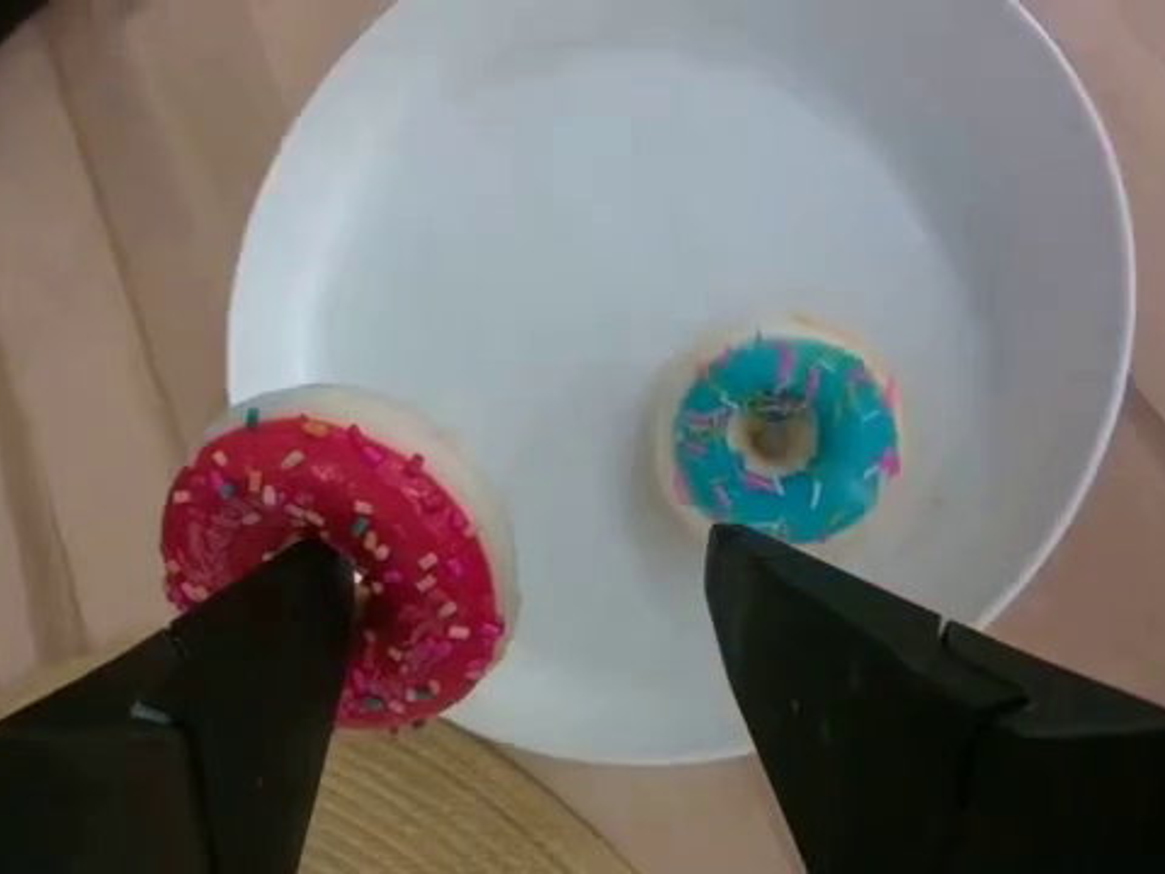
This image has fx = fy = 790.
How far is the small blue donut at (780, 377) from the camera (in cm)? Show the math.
Real size ~ 4.2 cm
Edge pixels: (675, 439), (896, 439)
Apparent size = 896 - 675 = 221 px
Distance from the camera = focal length * real size / apparent size = 790 * 4.2 / 221 = 15.0 cm
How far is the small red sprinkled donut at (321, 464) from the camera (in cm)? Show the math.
Real size ~ 4.5 cm
Edge pixels: (205, 445), (499, 656)
Apparent size = sqrt((499 - 205)**2 + (656 - 445)**2) = 362 px
Distance from the camera = focal length * real size / apparent size = 790 * 4.5 / 362 = 9.8 cm
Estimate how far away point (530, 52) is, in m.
0.206
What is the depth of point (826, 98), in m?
0.179
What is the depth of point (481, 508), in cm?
9.5
